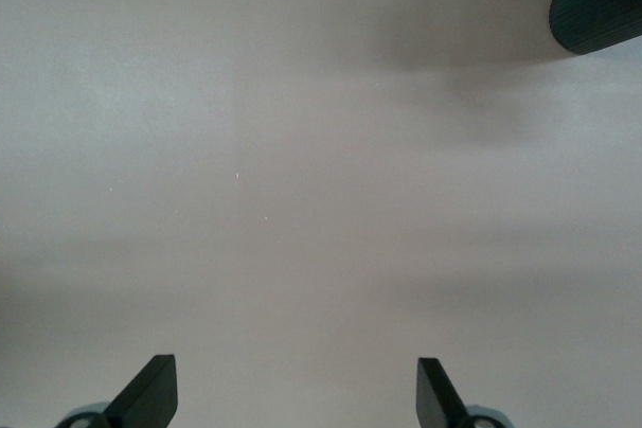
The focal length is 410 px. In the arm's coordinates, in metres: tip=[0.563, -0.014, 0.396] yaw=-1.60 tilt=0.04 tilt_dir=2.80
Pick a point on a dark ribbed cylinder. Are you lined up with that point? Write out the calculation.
Dark ribbed cylinder: at (611, 4)
Where the gripper would land: (320, 218)
Error right in the picture ≈ 0.286 m
Error up in the picture ≈ 0.224 m
Picture right, in the arm's axes = (cos(yaw), sin(yaw)) = (cos(-1.60), sin(-1.60)) = (-0.029, -1.000)
Picture up, in the arm's axes = (-sin(yaw), cos(yaw)) = (1.000, -0.029)
Move = error right × picture right + error up × picture up = 0.286 × (-0.029, -1.000) + 0.224 × (1.000, -0.029) = (0.216, -0.292) m
New position = tip + move = (0.563, -0.014) + (0.216, -0.292) = (0.779, -0.306) m
Length of the move = √(0.216² + (-0.292)²) = 0.363 m
Lined up (within 0.02 m)? 0.363 ≥ 0.02, so no
